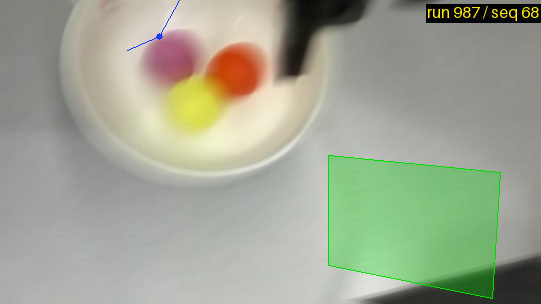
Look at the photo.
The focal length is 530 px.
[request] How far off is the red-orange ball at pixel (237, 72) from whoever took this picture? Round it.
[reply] ~37 cm
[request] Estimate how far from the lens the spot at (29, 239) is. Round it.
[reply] ~36 cm
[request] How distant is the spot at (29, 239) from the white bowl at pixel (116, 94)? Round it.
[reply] ~12 cm
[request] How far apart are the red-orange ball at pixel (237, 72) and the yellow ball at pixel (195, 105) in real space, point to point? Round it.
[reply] ~4 cm
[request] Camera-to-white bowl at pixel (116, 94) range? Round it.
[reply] ~37 cm
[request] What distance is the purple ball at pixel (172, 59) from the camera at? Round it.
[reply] ~36 cm
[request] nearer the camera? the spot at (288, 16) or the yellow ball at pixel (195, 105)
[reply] the spot at (288, 16)
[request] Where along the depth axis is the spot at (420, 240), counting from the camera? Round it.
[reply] ~40 cm
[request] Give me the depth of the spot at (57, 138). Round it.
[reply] ~39 cm
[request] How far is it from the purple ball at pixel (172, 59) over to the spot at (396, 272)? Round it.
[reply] ~22 cm
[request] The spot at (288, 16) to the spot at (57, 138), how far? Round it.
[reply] ~31 cm
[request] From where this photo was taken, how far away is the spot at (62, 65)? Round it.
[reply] ~40 cm
